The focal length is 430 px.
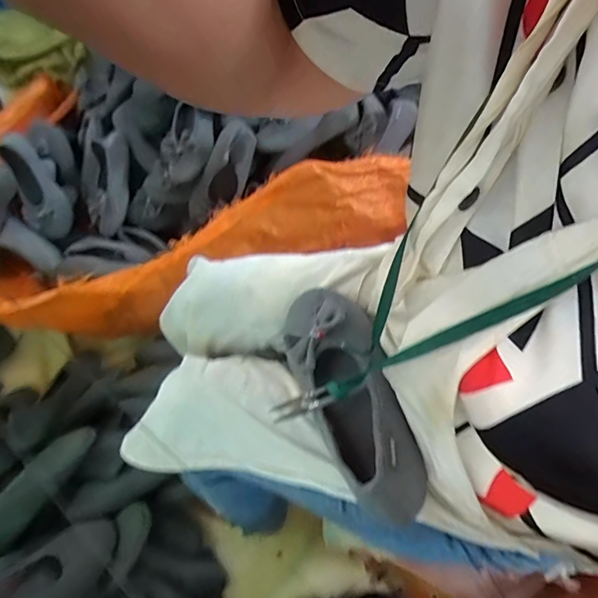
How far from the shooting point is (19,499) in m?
0.69

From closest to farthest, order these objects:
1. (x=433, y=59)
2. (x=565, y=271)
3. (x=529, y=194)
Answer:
(x=565, y=271) → (x=529, y=194) → (x=433, y=59)

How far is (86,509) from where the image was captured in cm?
71.5

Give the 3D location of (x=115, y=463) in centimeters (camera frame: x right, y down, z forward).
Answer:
(-32.3, 29.1, 75.2)

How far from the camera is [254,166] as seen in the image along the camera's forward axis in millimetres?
853

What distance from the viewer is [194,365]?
0.50 metres

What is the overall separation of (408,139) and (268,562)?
0.86 meters

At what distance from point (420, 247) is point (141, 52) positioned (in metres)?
0.20

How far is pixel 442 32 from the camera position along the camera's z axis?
0.766ft

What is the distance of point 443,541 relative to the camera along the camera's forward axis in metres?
0.41

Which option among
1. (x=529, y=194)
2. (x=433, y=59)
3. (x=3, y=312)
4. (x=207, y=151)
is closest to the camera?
(x=529, y=194)

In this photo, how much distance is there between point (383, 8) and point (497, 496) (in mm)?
423

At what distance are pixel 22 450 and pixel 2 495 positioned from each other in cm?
8.8

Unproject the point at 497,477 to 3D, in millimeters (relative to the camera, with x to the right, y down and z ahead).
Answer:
(154, 139, 331)

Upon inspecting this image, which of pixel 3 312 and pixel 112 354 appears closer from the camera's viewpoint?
pixel 3 312

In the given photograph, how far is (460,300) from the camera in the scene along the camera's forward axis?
24.7cm

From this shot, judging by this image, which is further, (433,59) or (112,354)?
(112,354)

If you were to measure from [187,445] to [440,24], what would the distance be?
0.42 metres

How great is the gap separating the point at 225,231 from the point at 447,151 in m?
0.55

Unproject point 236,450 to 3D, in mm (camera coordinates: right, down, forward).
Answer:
(-66, 159, 445)

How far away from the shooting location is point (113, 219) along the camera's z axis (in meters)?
1.01

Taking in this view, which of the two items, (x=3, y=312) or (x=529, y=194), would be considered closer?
(x=529, y=194)

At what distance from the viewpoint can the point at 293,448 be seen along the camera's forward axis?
17.09 inches
